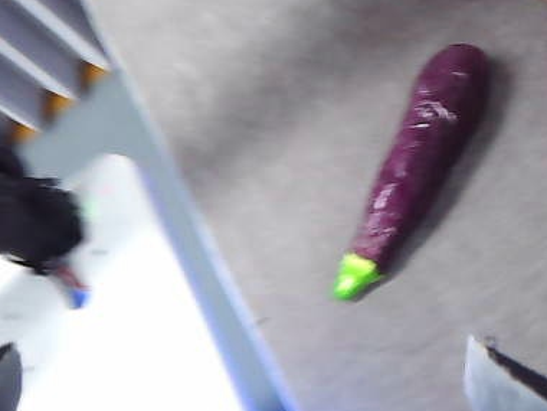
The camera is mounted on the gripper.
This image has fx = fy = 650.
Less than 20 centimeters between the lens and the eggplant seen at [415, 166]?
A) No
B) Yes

A) No

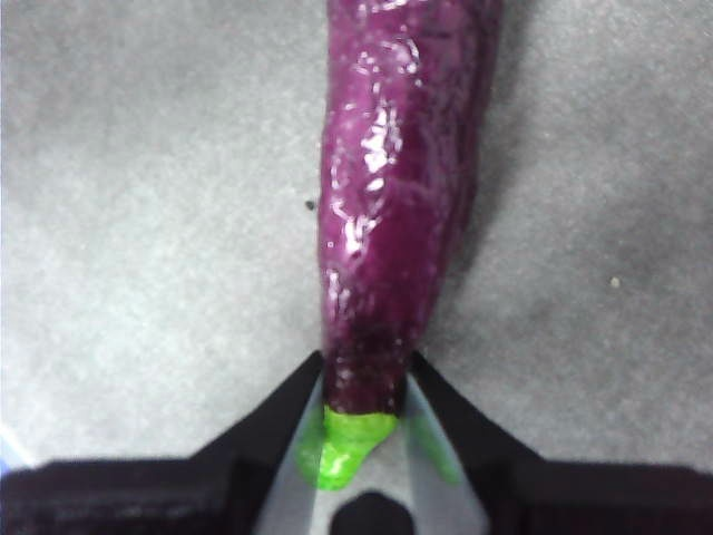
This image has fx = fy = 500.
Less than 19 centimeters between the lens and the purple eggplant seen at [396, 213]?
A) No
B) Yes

B) Yes

